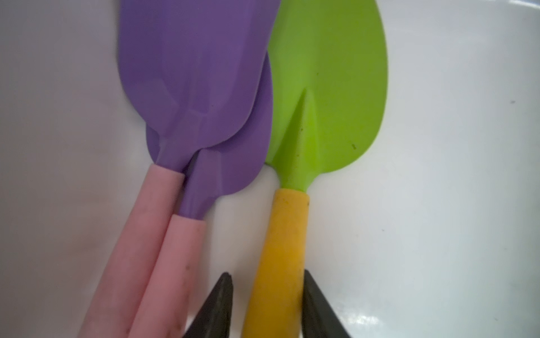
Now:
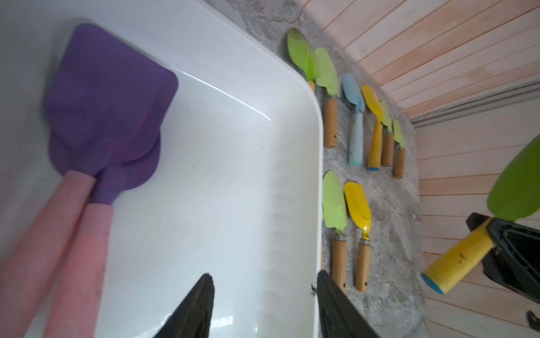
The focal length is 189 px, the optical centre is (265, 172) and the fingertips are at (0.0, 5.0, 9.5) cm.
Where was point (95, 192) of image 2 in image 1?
[182, 196]
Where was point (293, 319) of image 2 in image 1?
out of view
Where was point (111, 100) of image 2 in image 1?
[192, 45]
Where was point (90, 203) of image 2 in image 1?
[174, 214]
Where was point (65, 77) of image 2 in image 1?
[133, 30]
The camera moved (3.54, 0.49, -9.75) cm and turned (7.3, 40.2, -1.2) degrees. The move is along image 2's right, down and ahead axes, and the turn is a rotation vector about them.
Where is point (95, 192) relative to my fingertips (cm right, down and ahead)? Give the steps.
In image 1: (182, 196)
Lens distortion: small
With the camera's turn undone = (182, 196) rotated by (-7.3, -40.2, 1.2) degrees = (-138, 258)
Shift in x = -138 - 95 = -233 px
Pixels from centre = -138 - 265 = -403 px
Depth = (focal length × move right - pixels from centre × move ahead) / shift = (189 × 3.54 - (-403) × (-9.75)) / (-233) = (669.06 - 3929.25) / (-233) = -3260.19 / (-233) = 14.0 cm
Right of the camera ≈ -12.6 cm
Down from the camera ≈ 1.3 cm
Offset = (right, down, depth) - fingertips = (-12.6, 1.3, 14.0) - (0.0, 5.0, 9.5) = (-12.6, -3.7, 4.5) cm
If I closed now, would that point be between the fingertips? no
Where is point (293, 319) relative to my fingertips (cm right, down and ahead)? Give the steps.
In image 1: out of view, so can't triangulate
Depth by eye ≈ 19.7 cm
Right of the camera ≈ 3.0 cm
Down from the camera ≈ 14.3 cm
Offset = (right, down, depth) - fingertips = (3.0, 14.3, 19.7) - (0.0, 5.0, 9.5) = (3.0, 9.3, 10.2) cm
If I closed now, would that point be between the fingertips? no
